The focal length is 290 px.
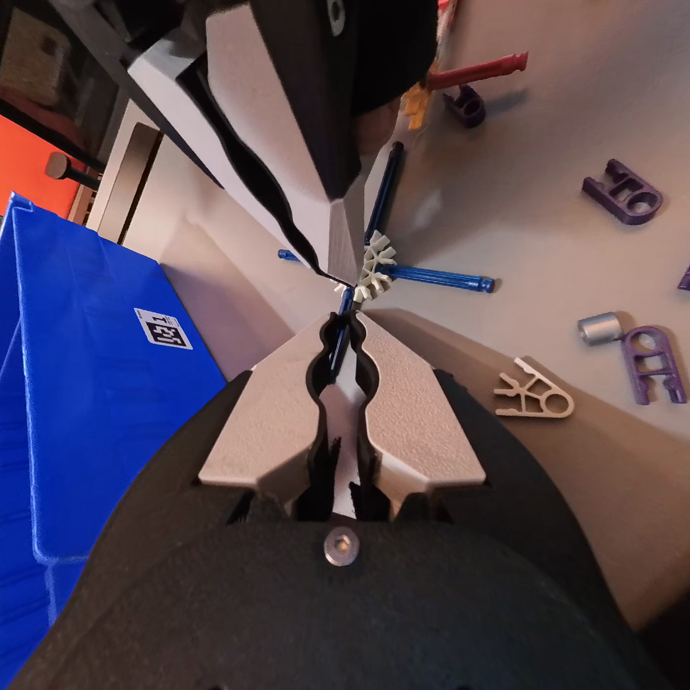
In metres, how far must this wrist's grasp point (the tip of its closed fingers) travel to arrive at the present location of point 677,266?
0.121

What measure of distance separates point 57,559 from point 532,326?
0.166 metres

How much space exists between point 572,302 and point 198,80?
135 mm

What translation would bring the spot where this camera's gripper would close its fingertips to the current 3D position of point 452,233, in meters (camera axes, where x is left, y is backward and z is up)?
(-0.049, 0.020, 0.035)

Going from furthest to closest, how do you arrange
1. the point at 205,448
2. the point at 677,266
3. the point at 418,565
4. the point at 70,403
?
the point at 70,403
the point at 677,266
the point at 205,448
the point at 418,565

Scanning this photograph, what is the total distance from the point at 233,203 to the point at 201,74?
173mm

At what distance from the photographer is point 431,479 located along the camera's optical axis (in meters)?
0.063

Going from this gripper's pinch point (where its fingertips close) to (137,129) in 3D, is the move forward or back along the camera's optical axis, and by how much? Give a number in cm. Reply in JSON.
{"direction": "forward", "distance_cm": 23.4}

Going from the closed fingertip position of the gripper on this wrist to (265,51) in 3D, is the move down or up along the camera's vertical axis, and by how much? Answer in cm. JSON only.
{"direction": "up", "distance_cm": 4.1}

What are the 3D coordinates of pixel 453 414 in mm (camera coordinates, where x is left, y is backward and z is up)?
(-30, -79, -19)

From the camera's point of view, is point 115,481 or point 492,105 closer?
point 115,481

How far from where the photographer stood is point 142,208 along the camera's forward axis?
0.340 metres

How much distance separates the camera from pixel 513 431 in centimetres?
10.9

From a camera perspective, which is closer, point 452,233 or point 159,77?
point 159,77

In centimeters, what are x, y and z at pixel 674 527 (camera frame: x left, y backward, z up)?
(-9.5, -8.4, -5.3)

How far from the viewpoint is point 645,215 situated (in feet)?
0.300

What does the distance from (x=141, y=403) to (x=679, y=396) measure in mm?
204

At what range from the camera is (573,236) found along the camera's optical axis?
10.6cm

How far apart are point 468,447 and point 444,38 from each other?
0.616 ft

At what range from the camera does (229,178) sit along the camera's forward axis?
0.104m

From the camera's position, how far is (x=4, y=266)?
0.778 feet

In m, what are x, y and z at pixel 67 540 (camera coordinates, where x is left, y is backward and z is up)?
(0.080, -0.083, -0.056)

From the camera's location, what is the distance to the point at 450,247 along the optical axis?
0.131m

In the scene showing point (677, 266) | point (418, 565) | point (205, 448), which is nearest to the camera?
point (418, 565)

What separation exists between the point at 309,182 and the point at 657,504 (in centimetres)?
13.9

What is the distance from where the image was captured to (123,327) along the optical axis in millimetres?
178

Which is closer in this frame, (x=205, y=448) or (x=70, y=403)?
(x=205, y=448)
